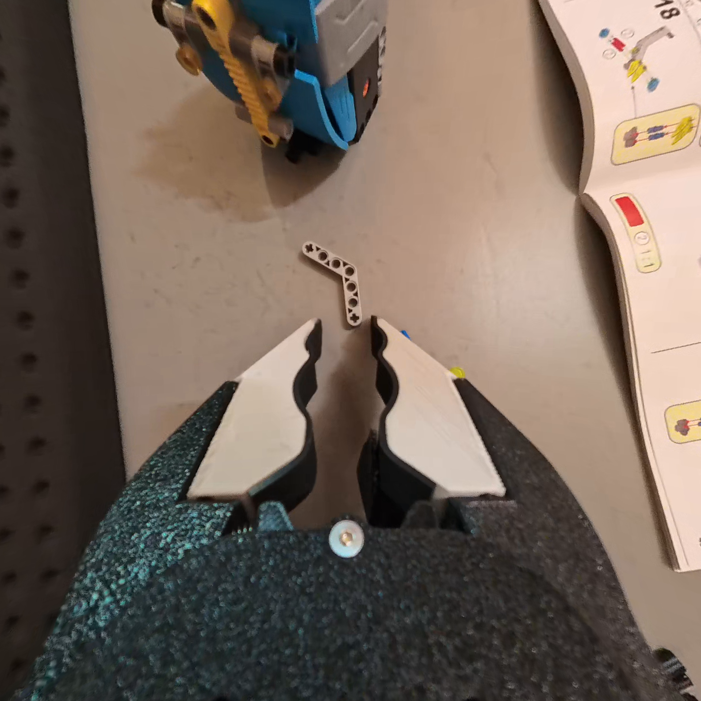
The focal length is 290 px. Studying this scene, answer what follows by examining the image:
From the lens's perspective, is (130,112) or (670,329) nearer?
(670,329)

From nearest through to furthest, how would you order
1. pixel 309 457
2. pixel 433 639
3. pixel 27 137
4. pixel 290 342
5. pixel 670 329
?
pixel 433 639 → pixel 309 457 → pixel 290 342 → pixel 670 329 → pixel 27 137

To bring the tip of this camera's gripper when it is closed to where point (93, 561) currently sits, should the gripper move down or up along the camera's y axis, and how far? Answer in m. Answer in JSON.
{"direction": "down", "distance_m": 0.053}

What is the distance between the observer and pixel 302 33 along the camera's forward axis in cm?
8.5

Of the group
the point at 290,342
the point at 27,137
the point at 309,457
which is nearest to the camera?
the point at 309,457

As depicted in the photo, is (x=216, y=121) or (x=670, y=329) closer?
(x=670, y=329)

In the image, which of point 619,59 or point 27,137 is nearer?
point 619,59

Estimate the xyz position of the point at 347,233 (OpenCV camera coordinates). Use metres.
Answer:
(-0.002, -0.063, 0.158)

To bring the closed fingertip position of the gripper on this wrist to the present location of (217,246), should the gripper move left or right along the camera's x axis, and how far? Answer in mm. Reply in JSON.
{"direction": "left", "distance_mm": 74}

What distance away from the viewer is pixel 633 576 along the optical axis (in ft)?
0.463

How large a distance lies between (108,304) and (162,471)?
0.495 ft

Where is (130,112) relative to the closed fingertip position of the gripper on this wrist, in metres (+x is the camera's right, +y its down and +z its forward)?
(-0.126, -0.122, 0.018)

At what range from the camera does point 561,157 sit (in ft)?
0.486

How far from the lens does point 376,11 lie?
10.1cm

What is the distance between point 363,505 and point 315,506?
2.6 cm

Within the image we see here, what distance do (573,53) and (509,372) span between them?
0.149 m

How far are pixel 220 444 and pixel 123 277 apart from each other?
15.2 cm

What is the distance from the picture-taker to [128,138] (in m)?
0.170

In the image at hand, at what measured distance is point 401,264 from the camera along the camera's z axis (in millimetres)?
155

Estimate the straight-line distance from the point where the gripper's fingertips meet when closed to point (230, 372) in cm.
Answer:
7.2

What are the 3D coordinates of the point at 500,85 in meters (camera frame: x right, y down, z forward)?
(0.077, -0.136, 0.152)

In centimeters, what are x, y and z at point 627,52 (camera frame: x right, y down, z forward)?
(12.3, -13.2, 13.0)

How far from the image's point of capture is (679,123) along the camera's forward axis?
13.0 centimetres

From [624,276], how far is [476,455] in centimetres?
12.7

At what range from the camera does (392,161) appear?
156mm

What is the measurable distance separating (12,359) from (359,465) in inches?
7.36

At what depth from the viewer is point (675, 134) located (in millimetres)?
132
